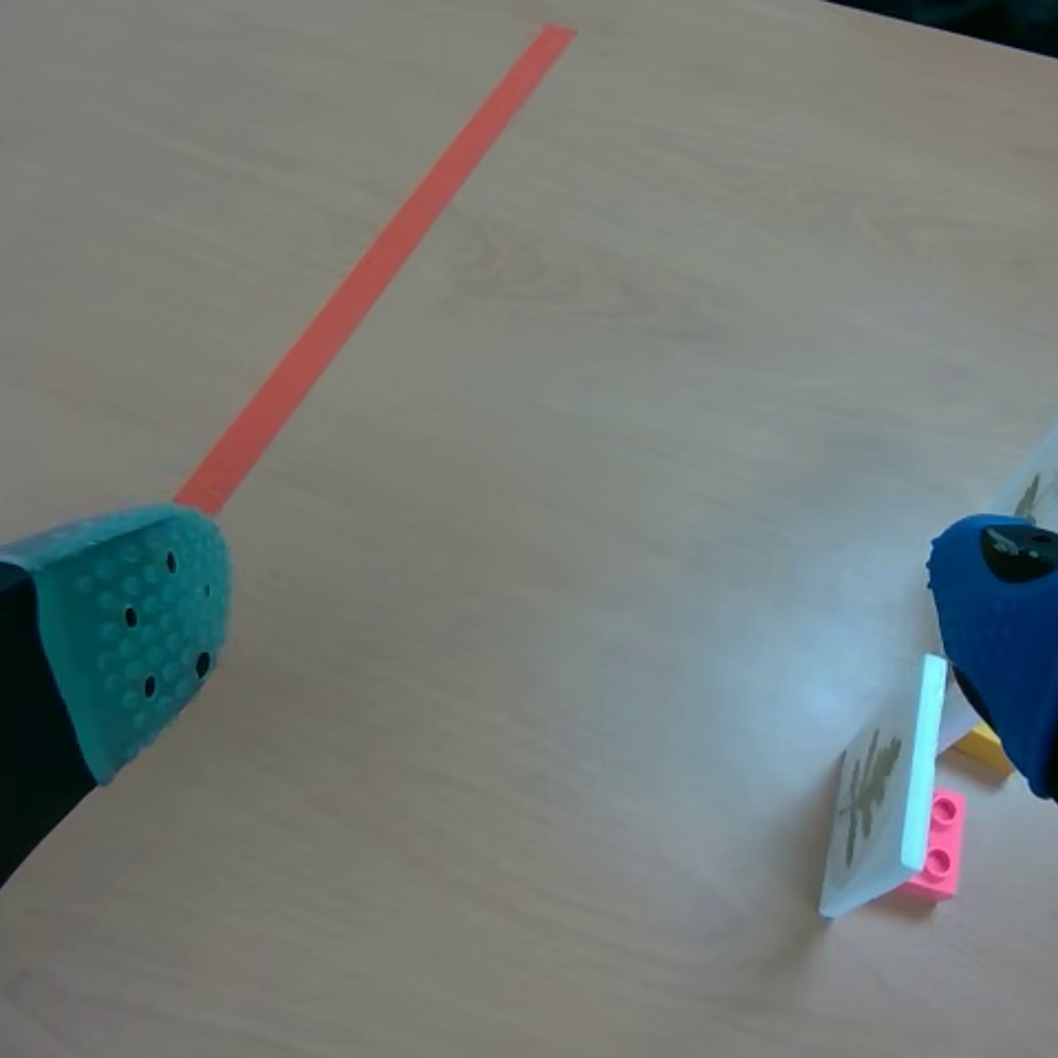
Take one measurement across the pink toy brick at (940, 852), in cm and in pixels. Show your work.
Physical size: about 3.5 cm
Edge pixels: (924, 898), (962, 794)
Apparent size = sqrt((962 - 924)^2 + (898 - 794)^2) = 111 px
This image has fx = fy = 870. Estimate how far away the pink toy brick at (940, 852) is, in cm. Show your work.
Depth = focal length * physical size / apparent size = 870 * 3.5 / 111 = 27.4 cm
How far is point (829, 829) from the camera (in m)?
0.295
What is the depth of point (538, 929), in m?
0.276
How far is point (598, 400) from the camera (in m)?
0.381
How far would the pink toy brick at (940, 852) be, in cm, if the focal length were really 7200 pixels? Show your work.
Depth = focal length * physical size / apparent size = 7200 * 3.5 / 111 = 227.0 cm
